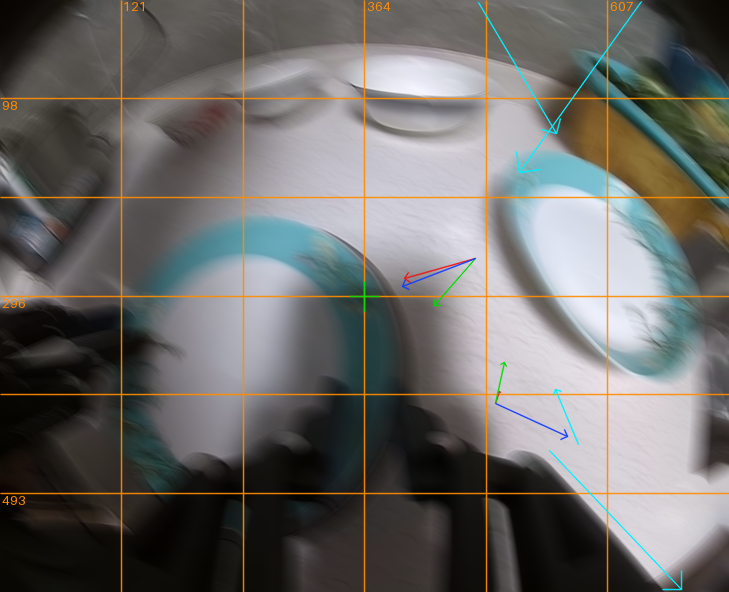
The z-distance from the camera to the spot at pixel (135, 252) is 216 mm.
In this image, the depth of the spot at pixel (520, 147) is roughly 246 mm.
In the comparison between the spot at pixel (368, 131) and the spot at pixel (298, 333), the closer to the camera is the spot at pixel (298, 333).
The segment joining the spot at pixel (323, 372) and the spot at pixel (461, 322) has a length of 84 mm.
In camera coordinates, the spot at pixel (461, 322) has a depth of 158 mm.
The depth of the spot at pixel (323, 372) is 146 mm.
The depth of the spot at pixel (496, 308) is 161 mm.
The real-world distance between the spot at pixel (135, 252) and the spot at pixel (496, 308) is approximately 322 mm.
